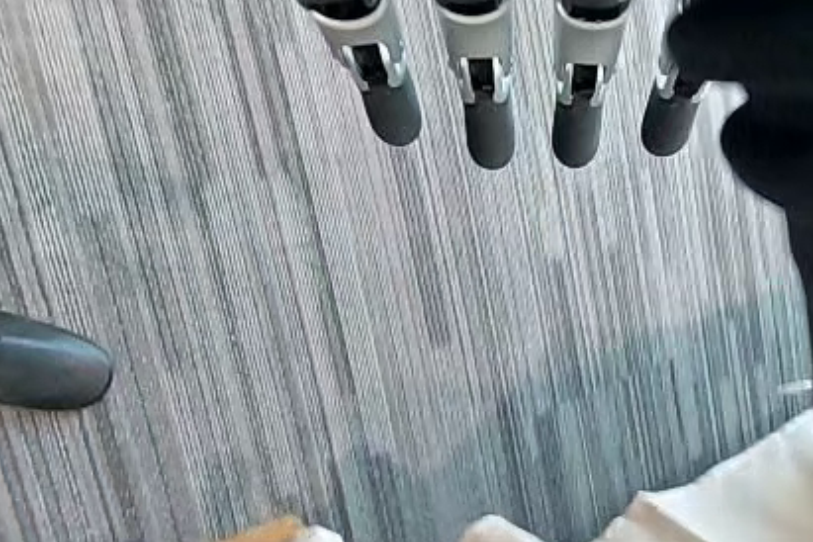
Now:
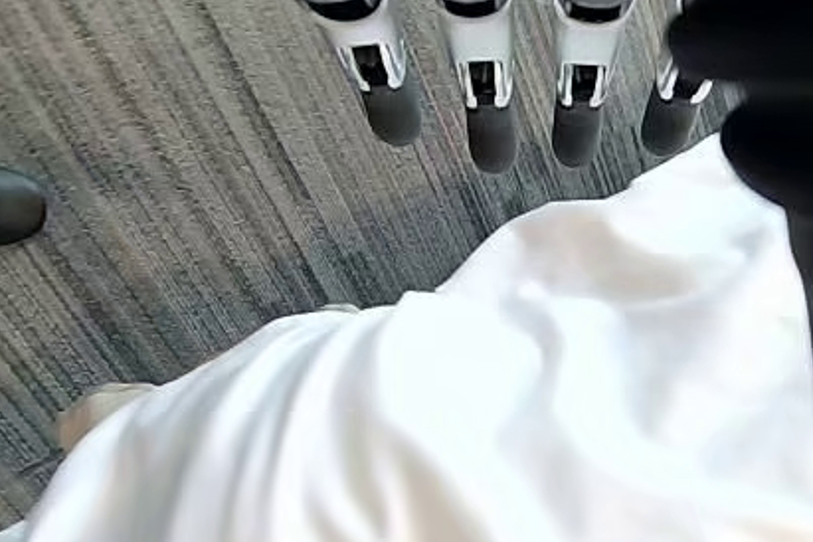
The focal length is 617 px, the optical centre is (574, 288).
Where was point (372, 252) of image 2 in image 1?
[397, 454]
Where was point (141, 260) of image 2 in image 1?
[181, 437]
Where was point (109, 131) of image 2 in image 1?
[194, 314]
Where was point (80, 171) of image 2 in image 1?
[155, 346]
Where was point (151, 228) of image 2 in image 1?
[200, 407]
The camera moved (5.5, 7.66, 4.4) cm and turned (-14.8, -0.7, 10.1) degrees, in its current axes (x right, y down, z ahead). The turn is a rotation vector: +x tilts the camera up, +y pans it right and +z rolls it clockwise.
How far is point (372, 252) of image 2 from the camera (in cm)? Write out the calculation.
Match in image 1: (397, 454)
Lens distortion: small
Corrected for the turn = (397, 454) rotated by (14.8, 0.7, -10.1) degrees = (429, 318)
Shift in y = 318 - 252 = 66 px
Pixels from centre = 318 - 288 = 30 px
Depth = (focal length * move down - pixels from centre * move ahead) / shift = (617 * 7.66 - 30 * 4.4) / 66 = (4726.22 - 132) / 66 = 4594.22 / 66 = 69.6 cm
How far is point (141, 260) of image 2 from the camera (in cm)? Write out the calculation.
Match in image 1: (181, 437)
Lens distortion: small
Corrected for the turn = (181, 437) rotated by (14.8, 0.7, -10.1) degrees = (224, 337)
Shift in x = 224 - 141 = 83 px
Pixels from centre = 224 - 574 = -350 px
Depth = (focal length * move right - pixels from centre * move ahead) / shift = (617 * 5.5 - (-350) * 4.4) / 83 = (3393.5 - (-1540)) / 83 = 4933.5 / 83 = 59.4 cm
